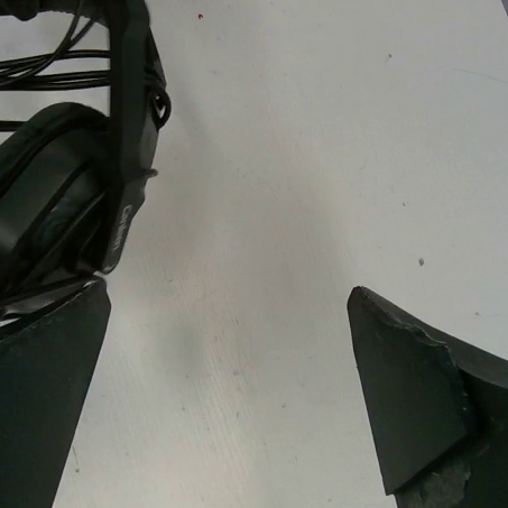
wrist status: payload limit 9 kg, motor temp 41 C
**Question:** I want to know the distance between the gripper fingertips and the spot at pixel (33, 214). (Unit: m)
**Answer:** 0.079

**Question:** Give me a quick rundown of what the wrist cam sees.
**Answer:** The view is mostly a pale, lightly scuffed surface with a few small dark specks. Two dark gripper fingers come in from the lower left and lower right, spread apart. At the upper left there's a black object with a rounded padded-looking part and several thin black cables, partly cut off by the frame.

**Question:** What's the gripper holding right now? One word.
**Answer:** Nothing

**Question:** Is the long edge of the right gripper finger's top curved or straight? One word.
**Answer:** Curved

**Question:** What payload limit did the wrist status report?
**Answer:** The reported payload limit is 9 kg.

